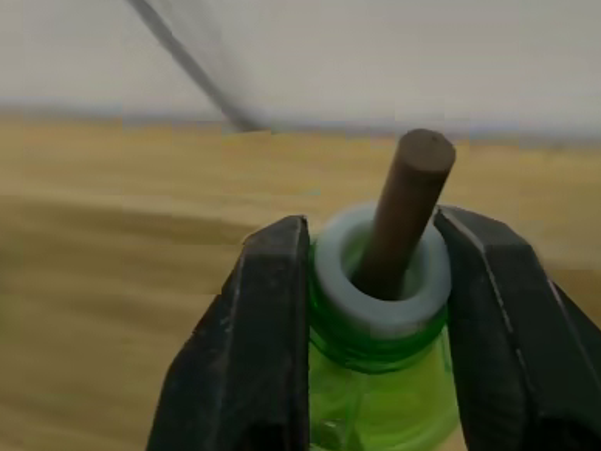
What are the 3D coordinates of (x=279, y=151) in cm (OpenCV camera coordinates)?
(-1.0, -3.5, 28.2)

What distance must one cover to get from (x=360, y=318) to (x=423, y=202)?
18mm

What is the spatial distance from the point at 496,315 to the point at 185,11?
0.242 m

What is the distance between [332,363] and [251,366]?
2.7cm

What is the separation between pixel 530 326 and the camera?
6.7 cm

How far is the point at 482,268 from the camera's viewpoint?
7.6cm

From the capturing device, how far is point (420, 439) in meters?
0.101

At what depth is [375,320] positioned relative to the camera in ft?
0.263

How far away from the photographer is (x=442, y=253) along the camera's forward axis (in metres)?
0.085

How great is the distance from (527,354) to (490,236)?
0.070ft

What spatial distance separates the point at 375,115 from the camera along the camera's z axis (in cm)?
30.4

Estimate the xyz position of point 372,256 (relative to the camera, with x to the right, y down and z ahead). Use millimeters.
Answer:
(10, 4, 84)

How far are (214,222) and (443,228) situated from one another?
200mm

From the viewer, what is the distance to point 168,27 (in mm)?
288

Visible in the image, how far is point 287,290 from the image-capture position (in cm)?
7.4

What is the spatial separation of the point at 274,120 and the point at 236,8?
0.278ft

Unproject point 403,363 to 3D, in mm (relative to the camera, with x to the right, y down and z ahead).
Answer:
(15, 19, 88)

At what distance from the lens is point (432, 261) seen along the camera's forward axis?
0.084 m
